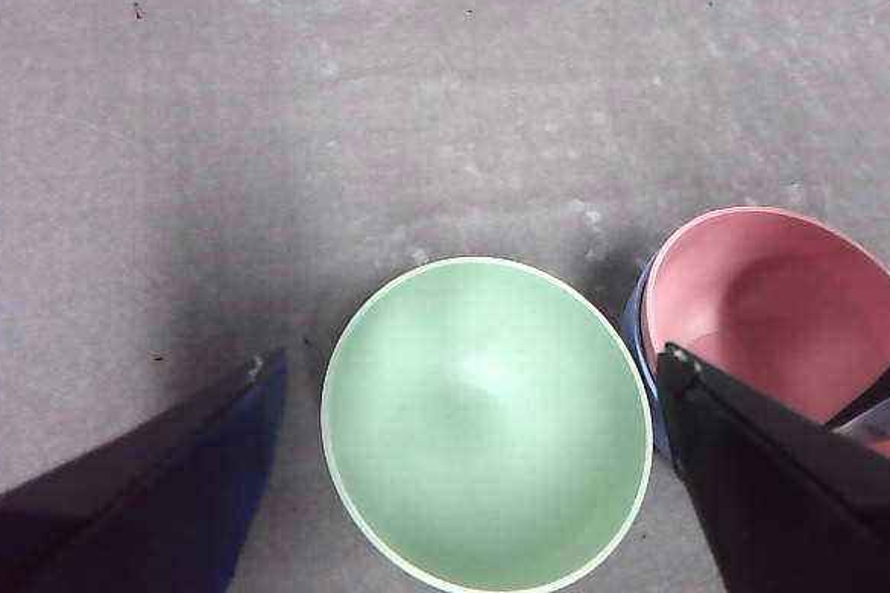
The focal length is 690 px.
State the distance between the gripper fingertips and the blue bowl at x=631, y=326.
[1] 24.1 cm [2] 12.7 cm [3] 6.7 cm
1
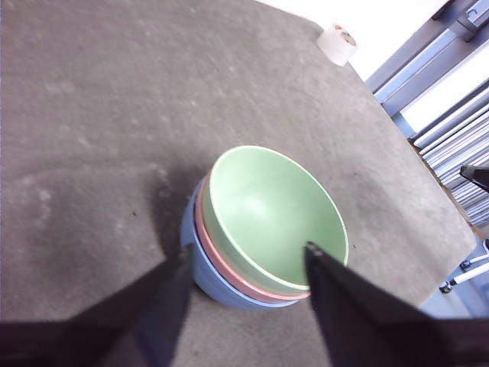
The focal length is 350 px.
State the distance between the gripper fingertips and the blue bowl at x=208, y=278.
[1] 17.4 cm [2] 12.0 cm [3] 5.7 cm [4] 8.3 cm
1
